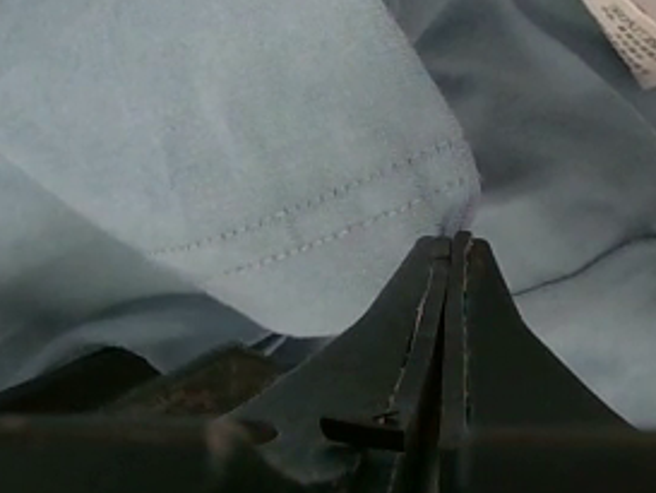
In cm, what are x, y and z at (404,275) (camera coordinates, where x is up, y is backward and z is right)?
(-0.4, -12.7, 1.1)

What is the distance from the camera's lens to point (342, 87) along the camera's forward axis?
0.493ft

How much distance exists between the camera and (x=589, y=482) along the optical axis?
0.03 metres

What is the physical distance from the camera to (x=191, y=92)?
0.531 ft

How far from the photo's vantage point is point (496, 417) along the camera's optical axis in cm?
8.1

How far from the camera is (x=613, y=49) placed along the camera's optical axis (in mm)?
174

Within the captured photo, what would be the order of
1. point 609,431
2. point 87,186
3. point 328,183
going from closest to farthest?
point 609,431 < point 328,183 < point 87,186

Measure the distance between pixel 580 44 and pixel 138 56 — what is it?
0.08 metres

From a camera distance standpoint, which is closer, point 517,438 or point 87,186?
point 517,438

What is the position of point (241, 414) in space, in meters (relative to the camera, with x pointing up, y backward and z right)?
(-0.014, -0.085, -0.007)

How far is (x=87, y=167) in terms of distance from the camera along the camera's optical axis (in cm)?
17.7

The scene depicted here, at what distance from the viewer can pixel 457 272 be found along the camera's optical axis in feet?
0.42

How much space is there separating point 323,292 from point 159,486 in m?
0.13

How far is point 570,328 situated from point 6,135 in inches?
4.83

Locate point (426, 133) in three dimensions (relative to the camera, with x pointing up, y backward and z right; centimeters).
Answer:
(1.8, -15.0, 1.6)

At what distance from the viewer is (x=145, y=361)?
243 millimetres

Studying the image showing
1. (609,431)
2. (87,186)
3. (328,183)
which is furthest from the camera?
(87,186)

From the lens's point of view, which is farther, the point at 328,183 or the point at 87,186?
the point at 87,186

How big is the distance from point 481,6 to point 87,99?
0.07 m

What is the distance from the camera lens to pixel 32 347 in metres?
0.26

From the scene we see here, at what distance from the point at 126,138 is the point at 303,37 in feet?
0.13

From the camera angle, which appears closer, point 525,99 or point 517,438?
point 517,438

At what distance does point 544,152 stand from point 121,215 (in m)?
0.08
